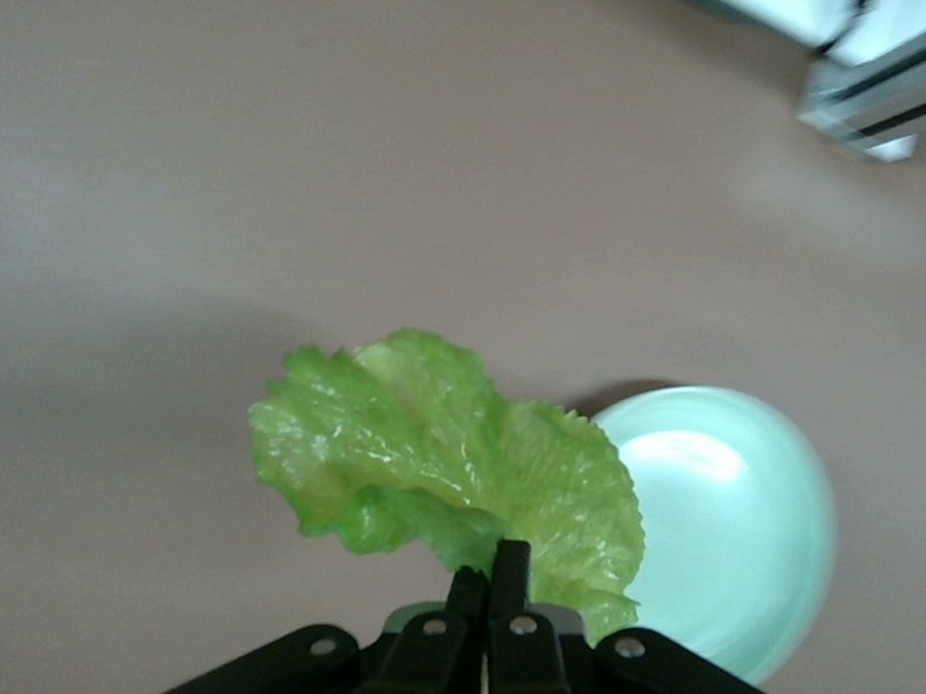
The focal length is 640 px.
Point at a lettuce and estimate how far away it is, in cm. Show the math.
Location: (391, 443)
Edge pixels: (266, 396), (642, 534)
Size in the image = √((642 - 266)² + (534 - 396)²) = 401 px
True size ≈ 11.1 cm
Depth = focal length · true size / size in the image = 640 · 11.1 / 401 = 17.7 cm
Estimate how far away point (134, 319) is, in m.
0.324
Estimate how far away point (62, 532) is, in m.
0.319
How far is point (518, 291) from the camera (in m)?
0.373
